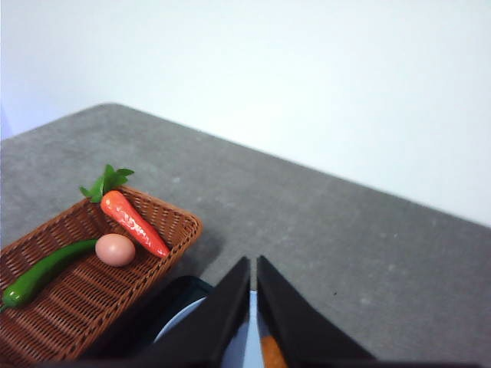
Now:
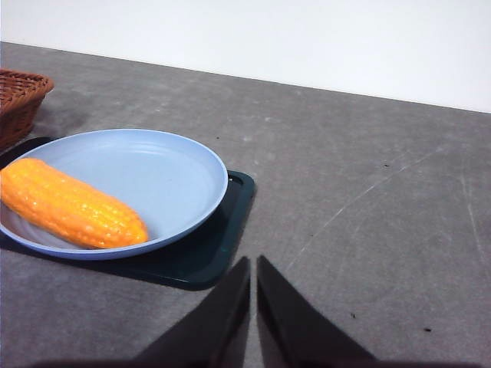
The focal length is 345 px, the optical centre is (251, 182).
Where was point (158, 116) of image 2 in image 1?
[283, 249]
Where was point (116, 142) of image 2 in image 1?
hidden
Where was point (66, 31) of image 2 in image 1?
[218, 122]
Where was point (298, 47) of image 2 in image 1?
[441, 173]
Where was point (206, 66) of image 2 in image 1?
[337, 171]
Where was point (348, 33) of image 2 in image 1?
out of view
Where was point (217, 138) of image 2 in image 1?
[335, 293]
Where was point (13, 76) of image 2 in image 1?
[173, 213]
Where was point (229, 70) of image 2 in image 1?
[360, 179]
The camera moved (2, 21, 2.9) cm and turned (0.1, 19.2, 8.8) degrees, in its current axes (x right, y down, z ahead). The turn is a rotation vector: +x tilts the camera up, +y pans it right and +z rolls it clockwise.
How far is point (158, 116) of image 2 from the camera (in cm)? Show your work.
Match in image 1: (283, 249)
Lens distortion: small
With the camera's turn undone = (283, 249) rotated by (-0.1, -19.2, -8.8) degrees = (176, 254)
Parallax in y = 254 - 116 = 138 px
Pixels from centre = 254 - 182 = 72 px
Depth = (focal length * move down - pixels from centre * move ahead) / parallax = (345 * 21 - 72 * 2.9) / 138 = (7245 - 208.8) / 138 = 7036.2 / 138 = 51.0 cm
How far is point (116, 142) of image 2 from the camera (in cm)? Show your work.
Match in image 1: hidden, so can't triangulate
Depth ~ 38.6 cm
